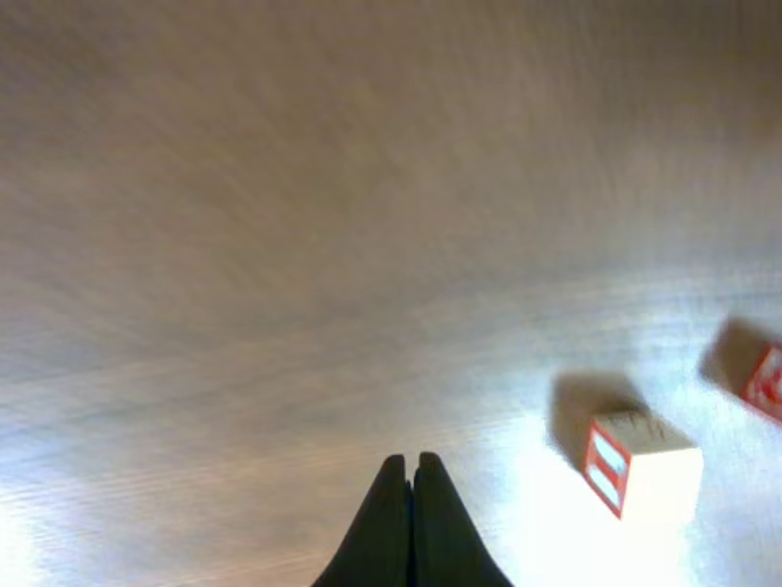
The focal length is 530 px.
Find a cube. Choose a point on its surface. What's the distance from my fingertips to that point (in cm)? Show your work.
Where the fingertips would meet: pixel (411, 482), depth ≈ 9.5 cm
Cube: pixel (641, 467), depth ≈ 19.4 cm
Forward = object depth - fingertip depth = 19.4 - 9.5 = 9.9 cm
Right of the fingertips ≈ 8.4 cm
Down from the fingertips ≈ 3.0 cm
Distance = sqrt(forward^2 + right^2 + down^2) = sqrt(9.9^2 + 8.4^2 + 3.0^2) = 13.3 cm
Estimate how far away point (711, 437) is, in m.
0.239
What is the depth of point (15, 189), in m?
0.152
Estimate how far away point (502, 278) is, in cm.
19.4
